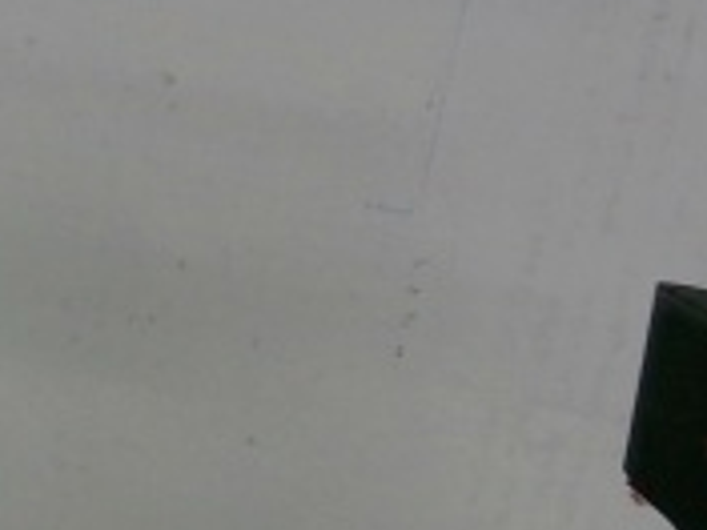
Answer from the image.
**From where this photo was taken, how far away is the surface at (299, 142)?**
roughly 26.6 centimeters

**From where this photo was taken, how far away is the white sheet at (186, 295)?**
roughly 27.6 centimeters

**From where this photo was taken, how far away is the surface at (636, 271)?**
roughly 28.6 centimeters

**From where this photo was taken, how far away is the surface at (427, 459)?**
roughly 29.9 centimeters

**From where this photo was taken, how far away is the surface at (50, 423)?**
roughly 28.4 centimeters

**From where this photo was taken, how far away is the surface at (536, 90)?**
roughly 26.9 centimeters

